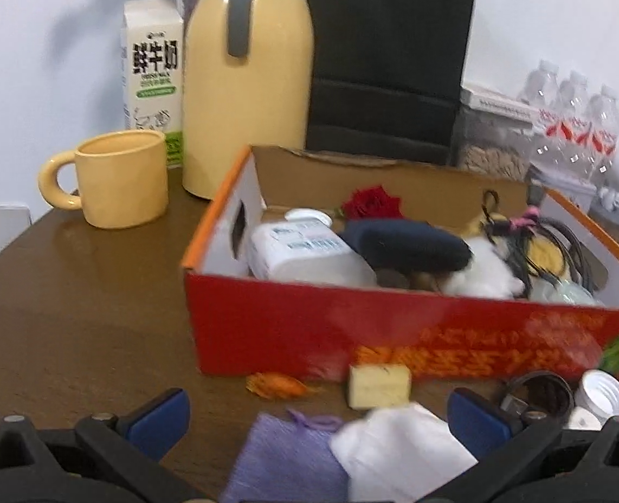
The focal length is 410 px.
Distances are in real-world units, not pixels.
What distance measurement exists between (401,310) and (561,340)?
0.357 ft

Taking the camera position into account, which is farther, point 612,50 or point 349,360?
point 612,50

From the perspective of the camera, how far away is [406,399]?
0.202 metres

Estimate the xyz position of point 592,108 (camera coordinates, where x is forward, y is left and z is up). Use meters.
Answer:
(0.532, -0.472, 0.256)

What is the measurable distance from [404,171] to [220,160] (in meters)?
0.184

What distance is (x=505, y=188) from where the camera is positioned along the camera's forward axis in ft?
1.290

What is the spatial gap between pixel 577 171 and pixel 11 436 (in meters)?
0.731

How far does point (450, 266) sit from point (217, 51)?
0.286 m

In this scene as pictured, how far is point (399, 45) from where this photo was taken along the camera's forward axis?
0.462 meters

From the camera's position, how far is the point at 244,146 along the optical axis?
15.61 inches

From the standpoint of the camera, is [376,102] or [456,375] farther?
[376,102]

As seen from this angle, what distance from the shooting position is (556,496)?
0.168ft

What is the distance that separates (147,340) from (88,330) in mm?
46

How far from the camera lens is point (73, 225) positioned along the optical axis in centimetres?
36.6

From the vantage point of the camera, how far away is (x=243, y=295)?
7.35 inches

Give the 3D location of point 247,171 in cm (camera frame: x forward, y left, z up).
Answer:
(34.7, 5.4, 7.0)

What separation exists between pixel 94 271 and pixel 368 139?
0.374 m

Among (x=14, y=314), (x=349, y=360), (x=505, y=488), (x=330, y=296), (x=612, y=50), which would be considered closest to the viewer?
(x=505, y=488)

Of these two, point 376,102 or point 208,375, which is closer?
point 208,375

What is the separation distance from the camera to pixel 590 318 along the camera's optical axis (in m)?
0.195

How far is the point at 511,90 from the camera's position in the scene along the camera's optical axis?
0.568 m

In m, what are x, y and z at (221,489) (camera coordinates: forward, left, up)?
(0.159, 0.041, -0.107)

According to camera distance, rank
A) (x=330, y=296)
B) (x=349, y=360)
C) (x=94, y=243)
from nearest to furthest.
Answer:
(x=330, y=296) → (x=349, y=360) → (x=94, y=243)
